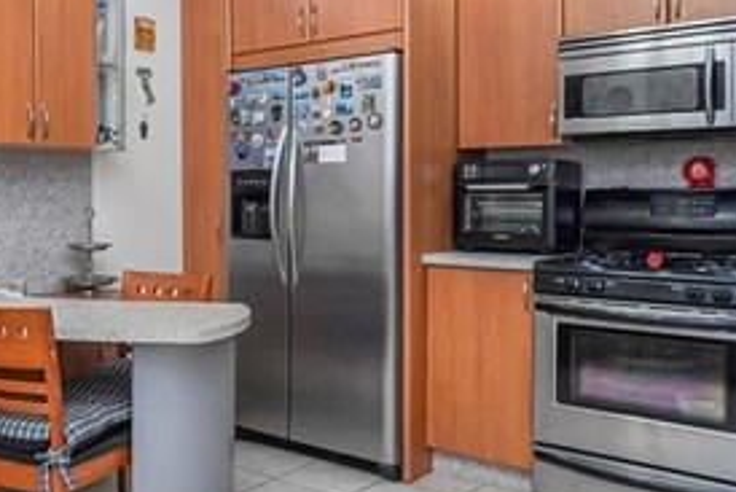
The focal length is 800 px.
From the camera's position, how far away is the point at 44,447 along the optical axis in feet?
7.51

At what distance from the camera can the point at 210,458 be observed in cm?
265

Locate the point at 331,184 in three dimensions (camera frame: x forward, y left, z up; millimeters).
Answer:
(3705, 186, 290)

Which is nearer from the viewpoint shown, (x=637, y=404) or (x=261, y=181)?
(x=637, y=404)

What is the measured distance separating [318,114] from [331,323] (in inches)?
38.3

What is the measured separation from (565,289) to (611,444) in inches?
23.8

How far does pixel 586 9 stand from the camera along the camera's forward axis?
143 inches

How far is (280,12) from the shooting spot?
12.7 feet

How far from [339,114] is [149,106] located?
3.54 feet

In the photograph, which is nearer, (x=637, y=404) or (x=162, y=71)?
(x=637, y=404)

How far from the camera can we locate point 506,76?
151 inches

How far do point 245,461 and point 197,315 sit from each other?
145 cm

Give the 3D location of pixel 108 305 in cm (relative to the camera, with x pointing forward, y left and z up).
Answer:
(281, 95, -22)

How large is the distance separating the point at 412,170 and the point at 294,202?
0.58 meters

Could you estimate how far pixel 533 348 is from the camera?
353cm

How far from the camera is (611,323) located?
10.9 feet

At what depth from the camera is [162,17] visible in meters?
4.10

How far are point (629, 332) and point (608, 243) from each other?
0.67 m

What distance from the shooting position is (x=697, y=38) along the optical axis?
3.41 meters

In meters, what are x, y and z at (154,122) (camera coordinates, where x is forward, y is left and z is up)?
(4.07, 1.14, 0.66)

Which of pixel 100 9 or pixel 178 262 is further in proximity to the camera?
pixel 178 262
